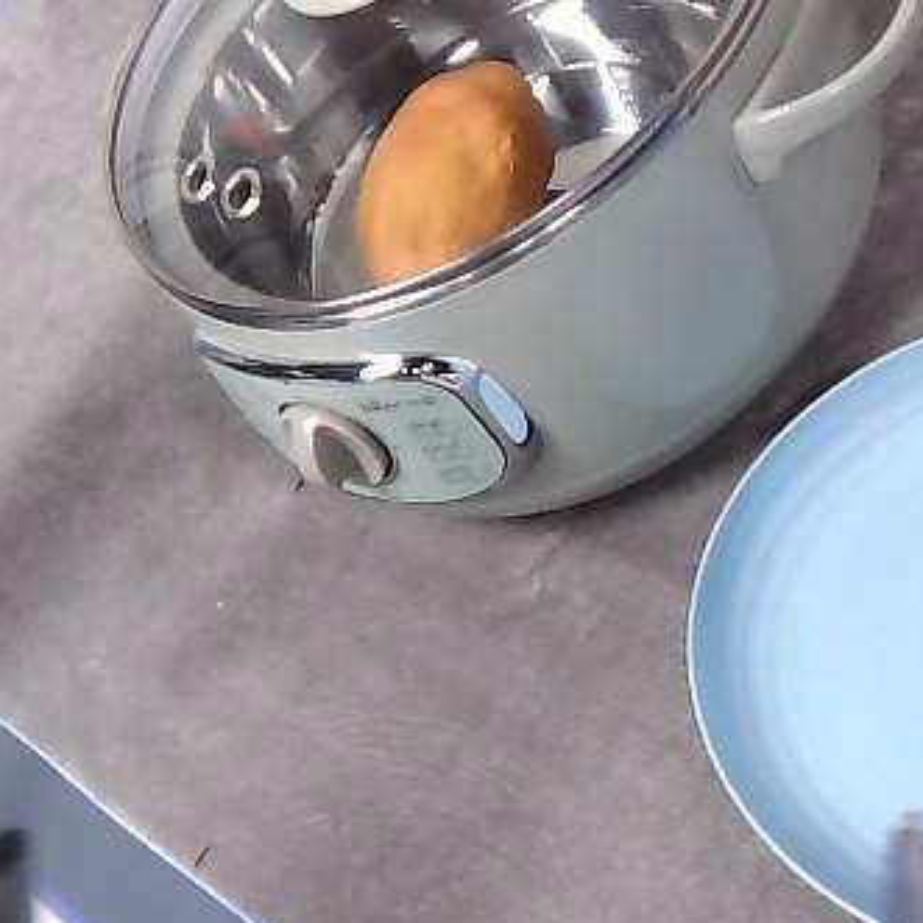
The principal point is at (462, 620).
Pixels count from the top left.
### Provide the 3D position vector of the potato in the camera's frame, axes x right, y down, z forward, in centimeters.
[-0.1, -15.4, 41.8]

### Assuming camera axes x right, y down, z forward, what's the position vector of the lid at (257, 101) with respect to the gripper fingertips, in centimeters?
[-7.7, -22.1, 34.1]

